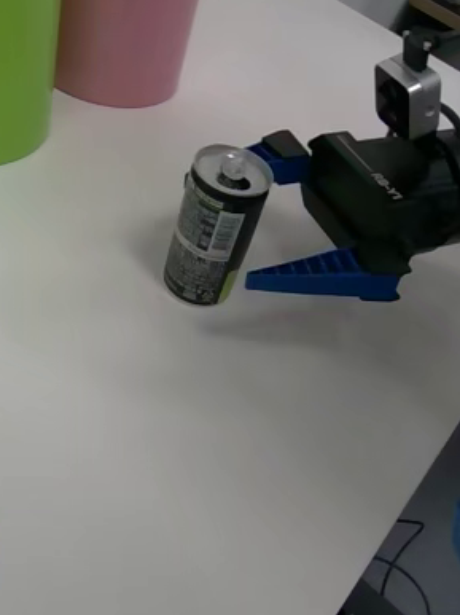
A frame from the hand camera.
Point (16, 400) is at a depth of 363 mm.
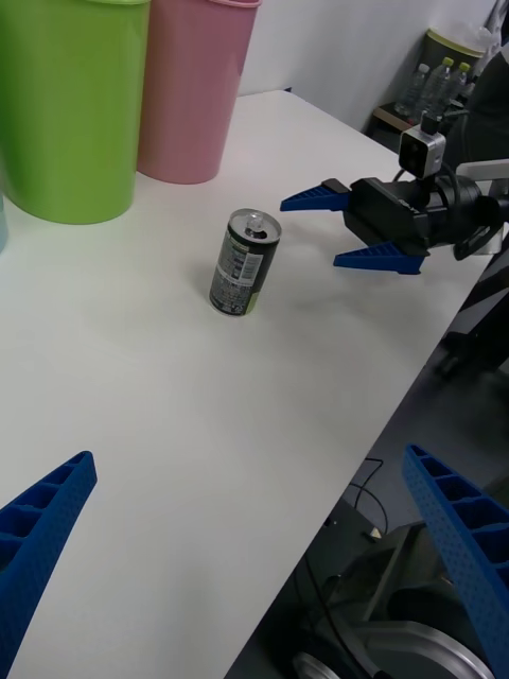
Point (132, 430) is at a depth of 342 mm.
